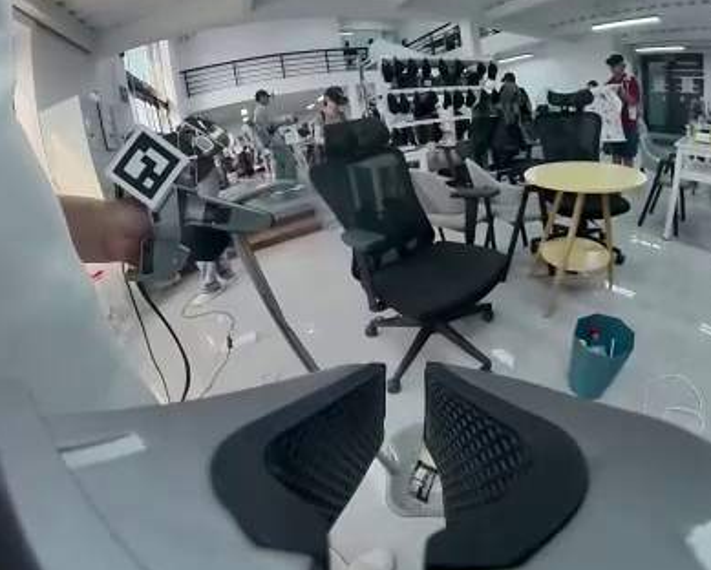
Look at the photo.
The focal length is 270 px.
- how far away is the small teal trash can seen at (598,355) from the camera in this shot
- Roughly 68 cm.
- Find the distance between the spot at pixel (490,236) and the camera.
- Roughly 154 cm.
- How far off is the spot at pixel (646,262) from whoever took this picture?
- Roughly 123 cm.
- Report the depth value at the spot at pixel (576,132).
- Roughly 131 cm.
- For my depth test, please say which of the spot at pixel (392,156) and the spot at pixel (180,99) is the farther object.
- The spot at pixel (180,99).
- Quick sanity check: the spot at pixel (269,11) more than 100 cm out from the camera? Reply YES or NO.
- YES.
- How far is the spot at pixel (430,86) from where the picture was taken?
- Roughly 276 cm.
